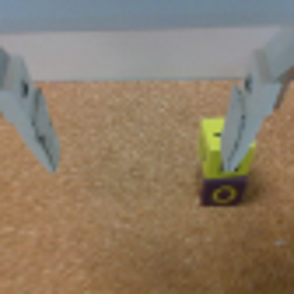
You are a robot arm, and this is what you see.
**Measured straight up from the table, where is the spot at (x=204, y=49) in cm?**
4

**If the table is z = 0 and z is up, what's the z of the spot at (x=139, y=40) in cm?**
5

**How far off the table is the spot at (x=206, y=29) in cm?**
6

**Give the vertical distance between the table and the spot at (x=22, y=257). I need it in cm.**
0

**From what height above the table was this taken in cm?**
28

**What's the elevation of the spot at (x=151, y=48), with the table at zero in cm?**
4

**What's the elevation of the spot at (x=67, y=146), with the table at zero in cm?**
0

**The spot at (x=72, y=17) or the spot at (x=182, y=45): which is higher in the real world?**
spot at (x=72, y=17)

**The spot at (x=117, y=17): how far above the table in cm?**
7

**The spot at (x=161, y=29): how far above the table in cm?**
6

